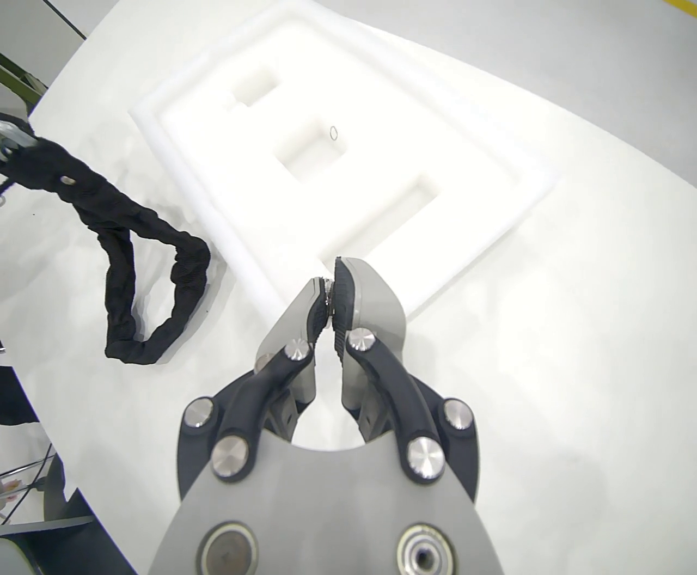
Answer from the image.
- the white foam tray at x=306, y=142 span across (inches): 8.7
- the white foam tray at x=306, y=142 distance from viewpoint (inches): 9.6
